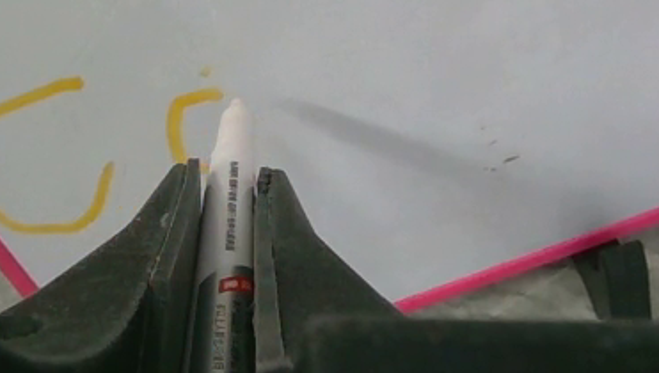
The surface at (0, 196) is it farther from camera than the surface at (633, 219)? nope
Estimate the camera's range to the surface at (11, 166). 20.5 cm
Range to the surface at (249, 194)? 13.9 cm
between the surface at (555, 4) and the surface at (203, 221) which is further from camera the surface at (555, 4)
Camera distance of the surface at (233, 41)? 19.4 cm
